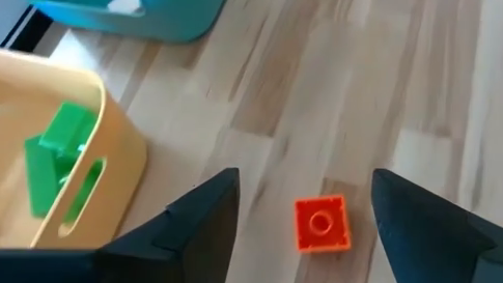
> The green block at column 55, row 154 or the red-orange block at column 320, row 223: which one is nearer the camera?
The red-orange block.
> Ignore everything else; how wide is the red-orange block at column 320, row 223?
3.2 centimetres.
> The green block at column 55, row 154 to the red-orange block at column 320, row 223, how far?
19.8 centimetres.
